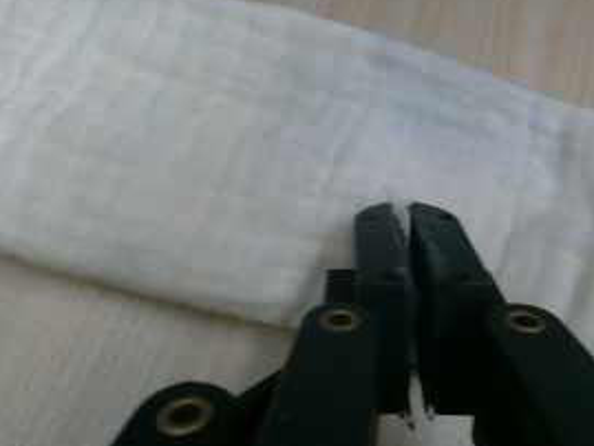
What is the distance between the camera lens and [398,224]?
9.6 cm

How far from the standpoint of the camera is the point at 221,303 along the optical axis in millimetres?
111

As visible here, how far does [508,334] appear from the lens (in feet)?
0.21

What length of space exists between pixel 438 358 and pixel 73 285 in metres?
0.08

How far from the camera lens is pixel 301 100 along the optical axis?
122mm

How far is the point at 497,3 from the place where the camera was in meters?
0.15

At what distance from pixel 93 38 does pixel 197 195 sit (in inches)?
2.70

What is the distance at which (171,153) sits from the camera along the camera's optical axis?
0.366 feet

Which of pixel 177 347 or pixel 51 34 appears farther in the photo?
pixel 51 34

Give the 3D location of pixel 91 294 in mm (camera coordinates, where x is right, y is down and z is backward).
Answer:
(-45, 16, -114)

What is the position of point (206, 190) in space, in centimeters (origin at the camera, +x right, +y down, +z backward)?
(-1.9, -0.7, -10.7)

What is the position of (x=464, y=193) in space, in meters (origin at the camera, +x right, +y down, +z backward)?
(0.039, -0.007, -0.108)

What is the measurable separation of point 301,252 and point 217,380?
3.3 centimetres

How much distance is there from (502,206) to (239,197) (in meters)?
0.06

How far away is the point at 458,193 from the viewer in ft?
0.35

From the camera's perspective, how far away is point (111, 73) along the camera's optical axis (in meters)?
0.13

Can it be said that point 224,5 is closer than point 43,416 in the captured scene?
No

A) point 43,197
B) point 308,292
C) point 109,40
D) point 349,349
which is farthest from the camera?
point 109,40

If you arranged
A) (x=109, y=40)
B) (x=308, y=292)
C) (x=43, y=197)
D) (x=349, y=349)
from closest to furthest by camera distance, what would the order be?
1. (x=349, y=349)
2. (x=308, y=292)
3. (x=43, y=197)
4. (x=109, y=40)

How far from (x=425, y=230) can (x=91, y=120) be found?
77 millimetres

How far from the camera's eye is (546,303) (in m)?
0.09

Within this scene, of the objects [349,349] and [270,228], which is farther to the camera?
[270,228]

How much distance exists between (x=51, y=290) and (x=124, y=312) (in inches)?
0.67
